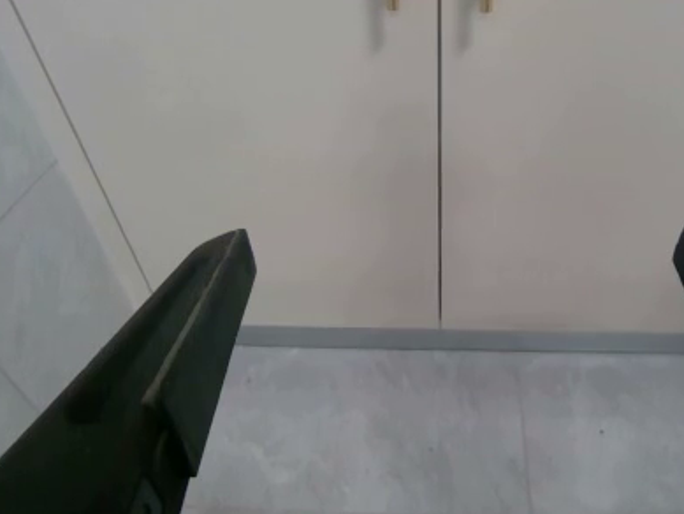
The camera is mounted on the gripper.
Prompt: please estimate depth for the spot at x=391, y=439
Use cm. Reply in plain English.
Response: The spot at x=391, y=439 sits 89.7 cm from the camera.

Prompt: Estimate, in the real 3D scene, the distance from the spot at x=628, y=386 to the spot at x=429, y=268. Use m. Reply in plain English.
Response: Taking depth into account, the spot at x=628, y=386 and the spot at x=429, y=268 are 0.409 m apart.

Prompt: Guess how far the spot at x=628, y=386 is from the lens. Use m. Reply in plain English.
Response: Relative to the camera, the spot at x=628, y=386 sits at a depth of 0.887 m.

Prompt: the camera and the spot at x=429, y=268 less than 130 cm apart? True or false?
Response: True.

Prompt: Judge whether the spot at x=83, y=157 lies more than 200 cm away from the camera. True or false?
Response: False.

